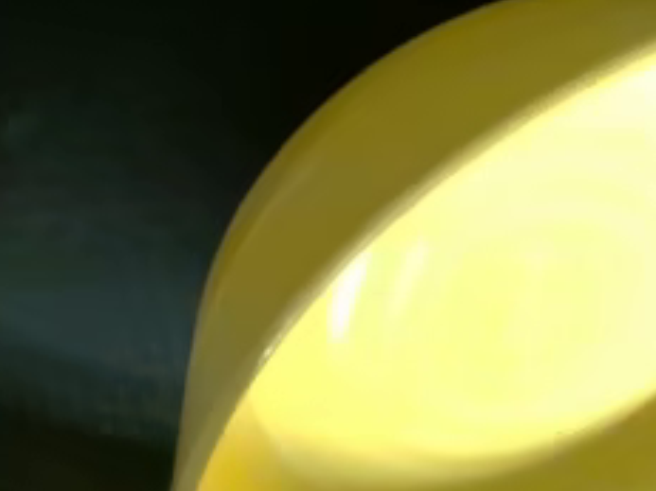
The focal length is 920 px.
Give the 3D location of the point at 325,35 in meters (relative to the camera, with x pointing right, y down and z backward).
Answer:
(-0.001, -0.032, -0.139)

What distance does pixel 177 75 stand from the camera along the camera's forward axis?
143 mm

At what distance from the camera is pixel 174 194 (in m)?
0.154

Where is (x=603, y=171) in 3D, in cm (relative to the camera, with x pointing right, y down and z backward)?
(3.7, -1.0, -13.3)

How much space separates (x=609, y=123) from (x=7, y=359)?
116mm

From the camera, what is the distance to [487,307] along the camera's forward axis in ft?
0.461

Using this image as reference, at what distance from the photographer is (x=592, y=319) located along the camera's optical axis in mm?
144

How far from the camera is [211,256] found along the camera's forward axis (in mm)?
159

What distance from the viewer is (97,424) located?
0.180 m

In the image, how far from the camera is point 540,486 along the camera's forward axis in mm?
147

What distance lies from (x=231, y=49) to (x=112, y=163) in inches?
1.14

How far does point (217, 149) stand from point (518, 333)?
54 millimetres

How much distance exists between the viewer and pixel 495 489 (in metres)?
0.146

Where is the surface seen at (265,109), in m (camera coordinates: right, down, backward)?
(-0.010, -0.022, -0.145)

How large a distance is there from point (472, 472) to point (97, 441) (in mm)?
76

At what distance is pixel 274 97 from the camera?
144 millimetres
